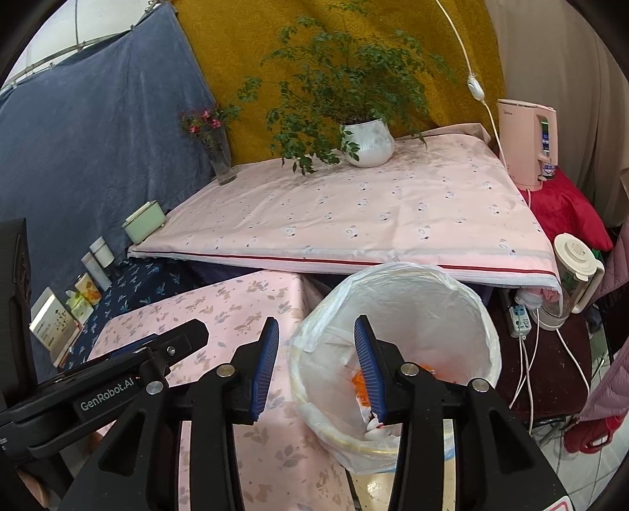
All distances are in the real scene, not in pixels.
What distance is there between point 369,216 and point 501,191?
0.30 meters

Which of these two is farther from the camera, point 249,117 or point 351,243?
point 249,117

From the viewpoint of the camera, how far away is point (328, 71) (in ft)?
1.65

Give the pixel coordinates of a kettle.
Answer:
(573, 275)

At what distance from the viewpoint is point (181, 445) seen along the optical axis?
0.22 meters

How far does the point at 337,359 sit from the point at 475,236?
0.932 ft

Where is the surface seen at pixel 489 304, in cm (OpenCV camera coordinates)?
(45.4, 10.6, 51.5)

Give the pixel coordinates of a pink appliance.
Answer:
(527,142)

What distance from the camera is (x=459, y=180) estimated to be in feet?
1.53

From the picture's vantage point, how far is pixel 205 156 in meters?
1.15

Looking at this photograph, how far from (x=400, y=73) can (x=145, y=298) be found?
109.8 cm

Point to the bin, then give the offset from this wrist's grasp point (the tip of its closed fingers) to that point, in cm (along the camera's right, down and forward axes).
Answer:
(413, 298), offset (14.6, 1.6, 21.7)

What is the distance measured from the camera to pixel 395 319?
15.09 inches

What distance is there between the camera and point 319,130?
623 millimetres

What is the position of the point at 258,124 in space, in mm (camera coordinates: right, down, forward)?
(-268, -652, 985)

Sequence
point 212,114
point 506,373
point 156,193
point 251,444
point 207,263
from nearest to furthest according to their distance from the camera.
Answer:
point 251,444, point 506,373, point 207,263, point 212,114, point 156,193

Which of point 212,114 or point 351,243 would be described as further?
point 212,114

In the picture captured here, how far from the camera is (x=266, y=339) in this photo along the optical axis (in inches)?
3.98

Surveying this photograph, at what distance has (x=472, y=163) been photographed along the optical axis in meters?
0.51

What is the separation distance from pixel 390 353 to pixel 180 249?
67.0 cm
